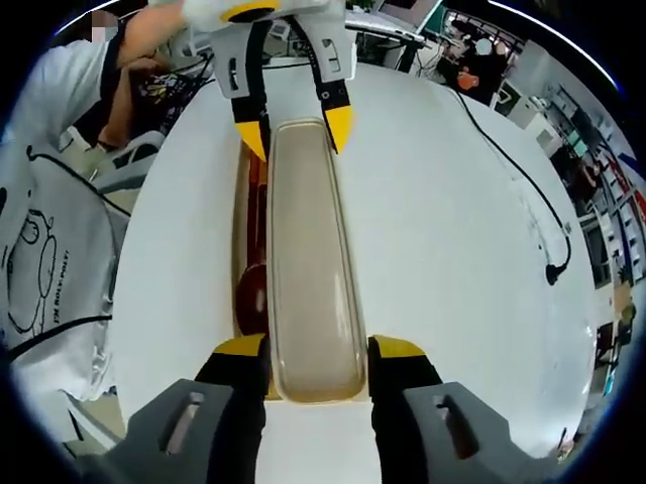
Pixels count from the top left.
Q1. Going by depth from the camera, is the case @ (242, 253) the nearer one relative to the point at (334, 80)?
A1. No.

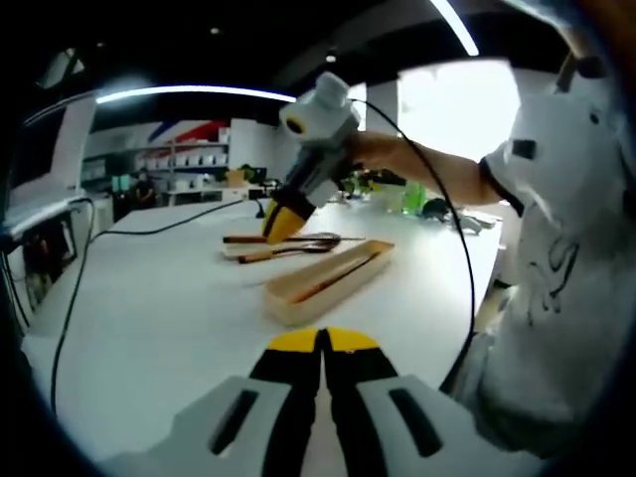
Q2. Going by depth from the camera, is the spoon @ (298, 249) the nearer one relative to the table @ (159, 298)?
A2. No.

